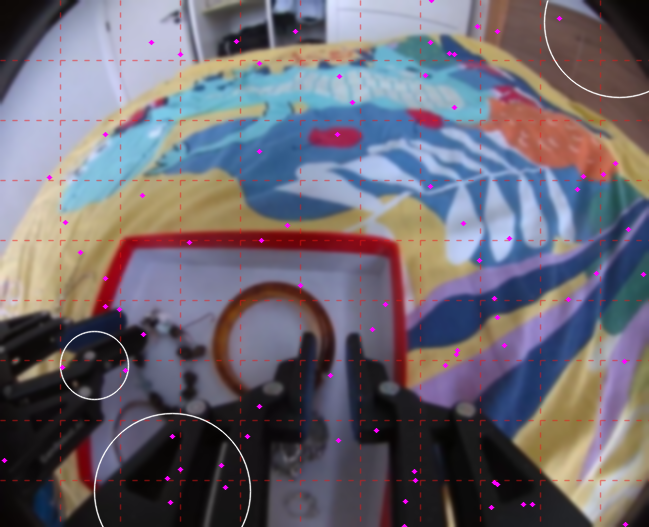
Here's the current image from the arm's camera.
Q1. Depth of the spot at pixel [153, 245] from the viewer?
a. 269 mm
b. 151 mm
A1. b. 151 mm

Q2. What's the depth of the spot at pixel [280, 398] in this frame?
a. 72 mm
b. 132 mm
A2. a. 72 mm

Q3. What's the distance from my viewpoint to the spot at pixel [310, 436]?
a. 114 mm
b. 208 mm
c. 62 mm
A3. a. 114 mm

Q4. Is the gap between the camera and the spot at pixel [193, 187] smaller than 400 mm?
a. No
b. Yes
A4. b. Yes

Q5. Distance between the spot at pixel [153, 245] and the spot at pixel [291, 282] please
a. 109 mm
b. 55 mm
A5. a. 109 mm

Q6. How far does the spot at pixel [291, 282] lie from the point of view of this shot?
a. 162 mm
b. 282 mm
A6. a. 162 mm

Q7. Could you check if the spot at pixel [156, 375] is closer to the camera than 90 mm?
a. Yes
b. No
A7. b. No

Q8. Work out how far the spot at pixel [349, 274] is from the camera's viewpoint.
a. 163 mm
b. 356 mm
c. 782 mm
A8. a. 163 mm

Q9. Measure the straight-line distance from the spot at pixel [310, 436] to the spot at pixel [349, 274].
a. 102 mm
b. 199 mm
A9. a. 102 mm

